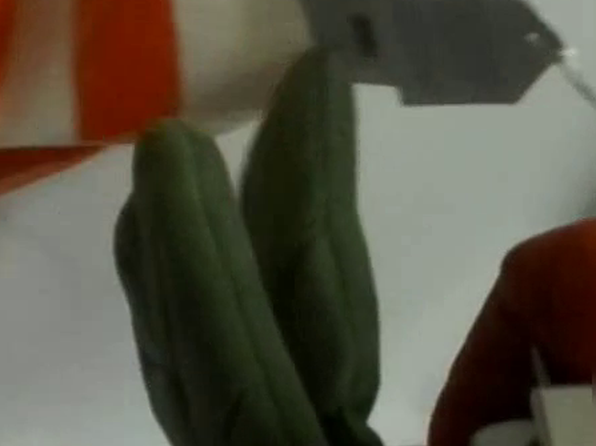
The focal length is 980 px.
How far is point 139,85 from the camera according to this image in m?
0.21

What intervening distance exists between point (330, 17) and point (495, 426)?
10.1 centimetres

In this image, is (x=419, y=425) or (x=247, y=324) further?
(x=419, y=425)

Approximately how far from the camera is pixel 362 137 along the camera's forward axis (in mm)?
281

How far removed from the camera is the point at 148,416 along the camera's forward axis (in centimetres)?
35.3

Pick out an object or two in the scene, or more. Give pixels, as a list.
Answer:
- grey tag (436, 35)

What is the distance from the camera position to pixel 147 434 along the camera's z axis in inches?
14.15

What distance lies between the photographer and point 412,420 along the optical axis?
36.0 centimetres

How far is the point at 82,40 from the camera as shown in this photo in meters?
0.21

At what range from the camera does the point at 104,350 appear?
1.093ft

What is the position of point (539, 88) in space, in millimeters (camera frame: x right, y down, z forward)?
(68, -38, 270)

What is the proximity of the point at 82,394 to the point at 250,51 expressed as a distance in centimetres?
18.0

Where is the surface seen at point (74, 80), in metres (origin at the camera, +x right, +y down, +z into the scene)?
(-0.046, -0.029, 0.214)

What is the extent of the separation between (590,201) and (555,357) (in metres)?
0.17

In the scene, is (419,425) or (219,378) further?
(419,425)

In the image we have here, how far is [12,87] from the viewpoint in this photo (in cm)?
22.0

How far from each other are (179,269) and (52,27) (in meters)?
0.08
